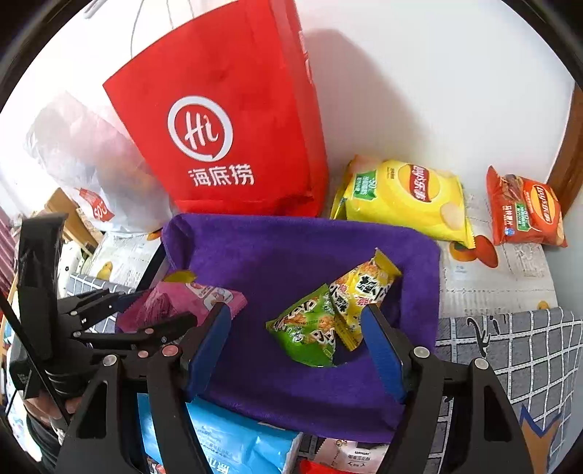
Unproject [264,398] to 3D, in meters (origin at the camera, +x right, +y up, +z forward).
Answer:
(-0.029, -0.139, 0.173)

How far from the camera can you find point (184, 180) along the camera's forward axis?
0.269m

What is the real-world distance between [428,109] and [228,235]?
323 mm

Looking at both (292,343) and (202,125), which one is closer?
(292,343)

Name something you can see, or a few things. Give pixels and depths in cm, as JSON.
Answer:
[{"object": "green snack packet", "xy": [310, 335], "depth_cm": 16.1}, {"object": "purple towel-lined bin", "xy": [292, 255], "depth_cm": 26.2}, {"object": "yellow snack packet", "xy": [364, 288], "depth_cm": 17.5}]

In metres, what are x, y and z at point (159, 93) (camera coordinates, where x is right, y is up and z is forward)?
(-0.141, 0.159, 0.159)

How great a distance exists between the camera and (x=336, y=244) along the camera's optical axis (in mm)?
249

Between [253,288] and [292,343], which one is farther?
[253,288]

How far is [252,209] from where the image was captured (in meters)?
0.278

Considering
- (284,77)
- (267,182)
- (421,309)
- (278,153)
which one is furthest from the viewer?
(267,182)

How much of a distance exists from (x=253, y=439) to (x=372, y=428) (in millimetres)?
89

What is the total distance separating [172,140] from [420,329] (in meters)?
0.323

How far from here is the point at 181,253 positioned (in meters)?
0.287

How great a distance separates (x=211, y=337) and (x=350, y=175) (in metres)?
0.249

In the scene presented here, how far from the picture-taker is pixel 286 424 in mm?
132

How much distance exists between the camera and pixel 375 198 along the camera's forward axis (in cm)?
24.5

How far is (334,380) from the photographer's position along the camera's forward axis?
0.572ft

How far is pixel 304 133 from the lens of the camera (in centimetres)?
18.6
